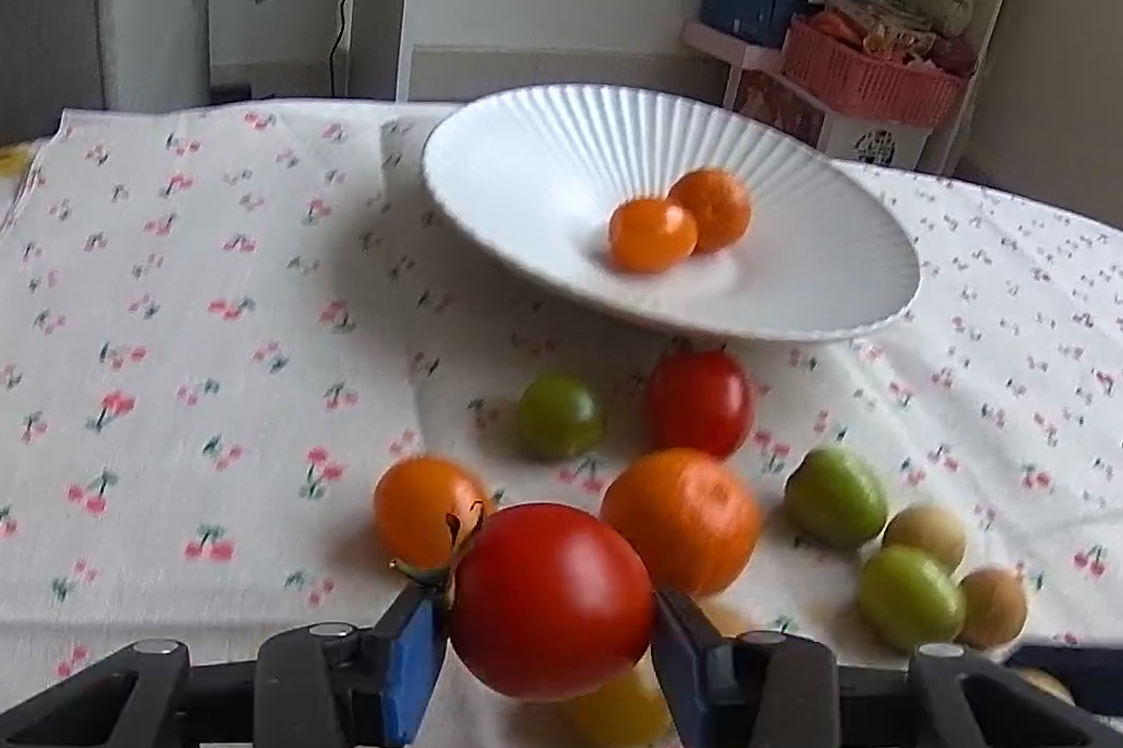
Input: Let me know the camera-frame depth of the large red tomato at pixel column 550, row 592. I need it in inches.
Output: 5.1 in or so.
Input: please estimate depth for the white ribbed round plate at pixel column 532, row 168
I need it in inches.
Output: Depth: 13.7 in.
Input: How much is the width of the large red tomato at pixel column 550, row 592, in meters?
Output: It's about 0.034 m across.
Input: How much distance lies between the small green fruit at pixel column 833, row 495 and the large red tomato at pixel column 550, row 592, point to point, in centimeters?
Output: They're about 13.5 cm apart.
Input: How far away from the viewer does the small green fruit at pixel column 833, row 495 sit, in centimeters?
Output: The depth is 23.3 cm.
